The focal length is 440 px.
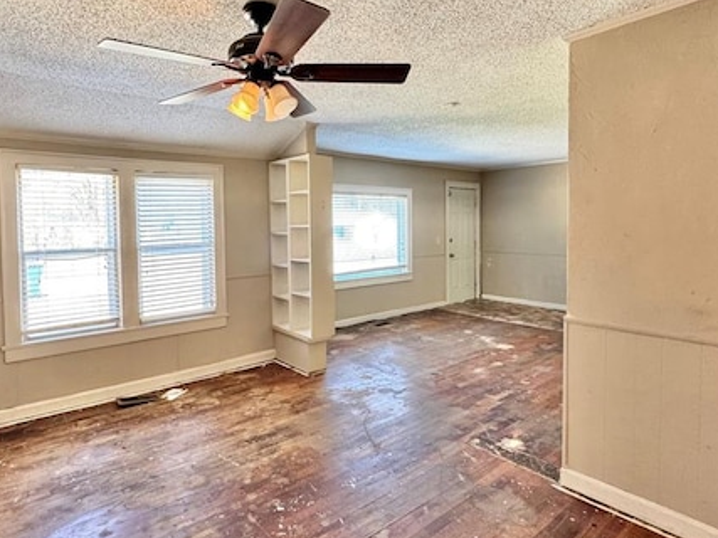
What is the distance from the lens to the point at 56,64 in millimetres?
2281

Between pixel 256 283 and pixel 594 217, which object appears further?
pixel 256 283

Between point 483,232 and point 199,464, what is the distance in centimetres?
651

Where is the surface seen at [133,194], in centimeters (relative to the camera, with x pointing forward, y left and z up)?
(354, 193, 64)

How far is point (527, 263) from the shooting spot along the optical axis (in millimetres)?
7535

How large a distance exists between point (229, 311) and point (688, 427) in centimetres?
341

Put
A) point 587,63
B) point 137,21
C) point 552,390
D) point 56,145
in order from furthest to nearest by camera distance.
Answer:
point 552,390 > point 56,145 > point 587,63 > point 137,21

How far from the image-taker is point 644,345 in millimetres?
2261

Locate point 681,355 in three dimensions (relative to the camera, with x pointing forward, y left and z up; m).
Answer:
(2.17, -1.41, -0.37)

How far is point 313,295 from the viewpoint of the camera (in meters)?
4.08

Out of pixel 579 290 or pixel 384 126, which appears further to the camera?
pixel 384 126

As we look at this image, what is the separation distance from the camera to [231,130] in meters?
3.66

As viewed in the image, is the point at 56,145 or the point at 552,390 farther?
the point at 552,390

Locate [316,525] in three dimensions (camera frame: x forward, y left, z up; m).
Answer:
(2.16, 0.21, -1.19)

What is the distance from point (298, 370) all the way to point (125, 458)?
1.83 m

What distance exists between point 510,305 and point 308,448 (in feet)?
17.9

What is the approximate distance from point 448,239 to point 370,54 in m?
5.26

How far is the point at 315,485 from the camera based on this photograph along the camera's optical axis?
8.12 feet

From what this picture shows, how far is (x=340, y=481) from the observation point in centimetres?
252

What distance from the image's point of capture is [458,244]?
7717mm

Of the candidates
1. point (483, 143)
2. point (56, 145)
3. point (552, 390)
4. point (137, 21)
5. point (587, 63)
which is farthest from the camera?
point (483, 143)

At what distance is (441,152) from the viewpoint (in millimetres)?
5926

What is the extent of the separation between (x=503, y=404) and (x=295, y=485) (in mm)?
1861
